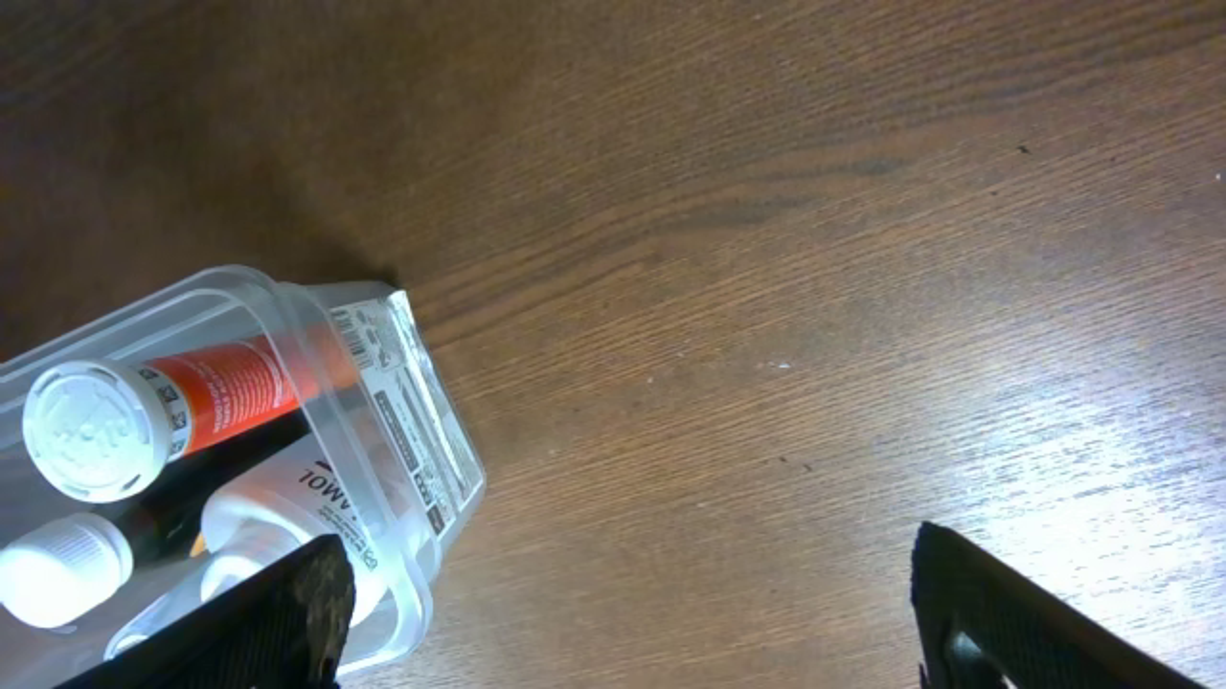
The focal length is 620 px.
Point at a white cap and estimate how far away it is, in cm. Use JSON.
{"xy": [66, 565], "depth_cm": 18.7}
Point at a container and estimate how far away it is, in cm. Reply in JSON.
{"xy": [227, 305], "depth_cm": 17.9}
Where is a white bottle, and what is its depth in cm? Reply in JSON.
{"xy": [282, 506], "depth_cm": 19.4}
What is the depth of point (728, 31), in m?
0.238
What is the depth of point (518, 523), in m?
0.290
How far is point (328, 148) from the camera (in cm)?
27.0
